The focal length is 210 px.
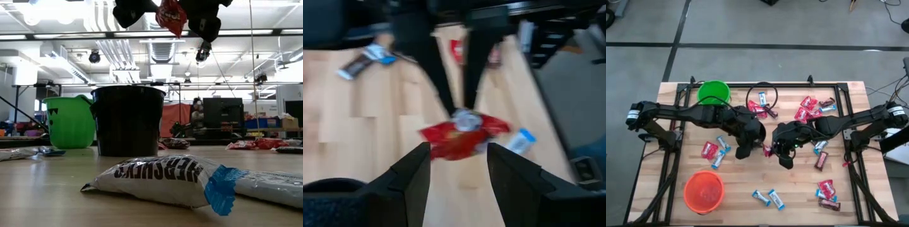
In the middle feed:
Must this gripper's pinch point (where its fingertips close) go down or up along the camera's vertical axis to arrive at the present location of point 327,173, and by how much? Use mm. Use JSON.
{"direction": "down", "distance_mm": 72}

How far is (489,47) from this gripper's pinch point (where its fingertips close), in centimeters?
6.4

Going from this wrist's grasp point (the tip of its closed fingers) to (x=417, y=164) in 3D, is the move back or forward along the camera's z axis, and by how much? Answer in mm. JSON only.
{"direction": "back", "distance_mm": 34}

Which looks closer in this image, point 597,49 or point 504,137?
point 504,137

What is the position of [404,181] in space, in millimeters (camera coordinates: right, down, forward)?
(-16, 21, 63)

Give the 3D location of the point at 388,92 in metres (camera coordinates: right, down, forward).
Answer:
(-0.129, -0.041, 0.392)

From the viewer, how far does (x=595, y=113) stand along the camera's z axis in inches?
68.95

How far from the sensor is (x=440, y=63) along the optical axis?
0.422 feet

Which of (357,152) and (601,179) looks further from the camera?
(601,179)

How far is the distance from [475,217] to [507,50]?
0.401 metres

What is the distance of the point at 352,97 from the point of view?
0.367 meters

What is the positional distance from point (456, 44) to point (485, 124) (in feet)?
1.286

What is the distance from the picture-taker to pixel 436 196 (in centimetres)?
32.5

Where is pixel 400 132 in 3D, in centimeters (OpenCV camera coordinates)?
(-9.8, 3.4, 35.9)

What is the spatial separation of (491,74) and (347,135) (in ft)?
1.080

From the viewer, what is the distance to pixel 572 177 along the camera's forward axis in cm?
40.1

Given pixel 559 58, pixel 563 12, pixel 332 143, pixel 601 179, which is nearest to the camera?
pixel 563 12

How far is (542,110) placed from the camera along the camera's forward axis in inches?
18.38

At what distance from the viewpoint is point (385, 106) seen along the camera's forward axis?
37.6 cm

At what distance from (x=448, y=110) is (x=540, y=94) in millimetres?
403

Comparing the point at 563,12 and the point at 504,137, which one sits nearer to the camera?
the point at 563,12

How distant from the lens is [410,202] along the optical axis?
0.202ft

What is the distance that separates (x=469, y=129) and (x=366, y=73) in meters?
0.340

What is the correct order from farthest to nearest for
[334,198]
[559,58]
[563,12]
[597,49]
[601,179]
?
[597,49] → [559,58] → [601,179] → [563,12] → [334,198]

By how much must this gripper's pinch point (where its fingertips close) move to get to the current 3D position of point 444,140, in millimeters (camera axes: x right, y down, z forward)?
(-9, -3, 18)

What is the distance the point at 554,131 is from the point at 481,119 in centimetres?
37.1

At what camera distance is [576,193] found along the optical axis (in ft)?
0.195
